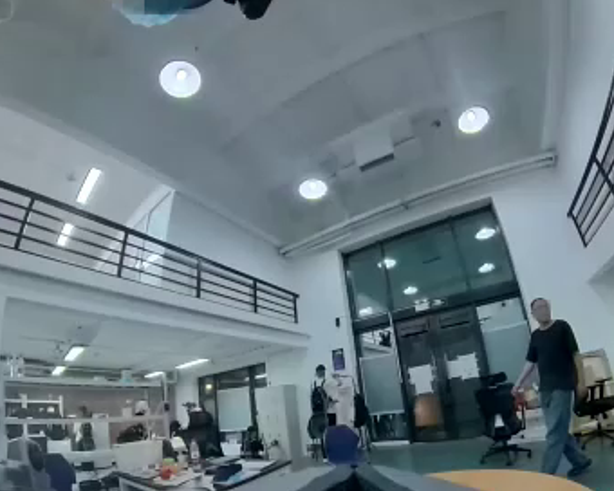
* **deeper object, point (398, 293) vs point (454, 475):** Point (398, 293).
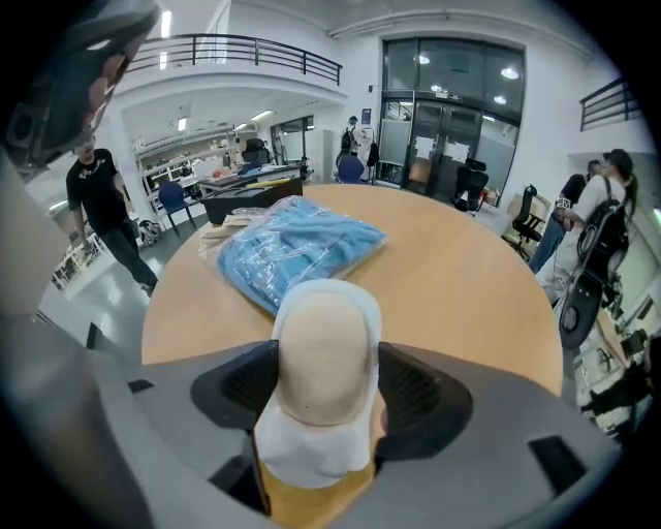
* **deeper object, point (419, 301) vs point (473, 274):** Point (473, 274).
